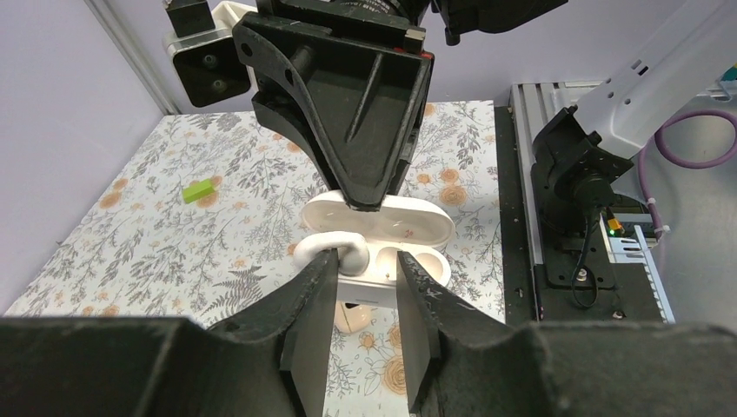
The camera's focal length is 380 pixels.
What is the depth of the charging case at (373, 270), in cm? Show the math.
Actual span ≈ 4.1 cm
Endpoints: (370, 304), (379, 211)
Span in the image = √((379 - 370)² + (304 - 211)²) = 93 px
Distance = focal length · actual span / span in the image = 380 · 4.1 / 93 = 16.8 cm
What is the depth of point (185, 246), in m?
0.571
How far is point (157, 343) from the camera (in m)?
0.032
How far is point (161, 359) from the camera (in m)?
0.032
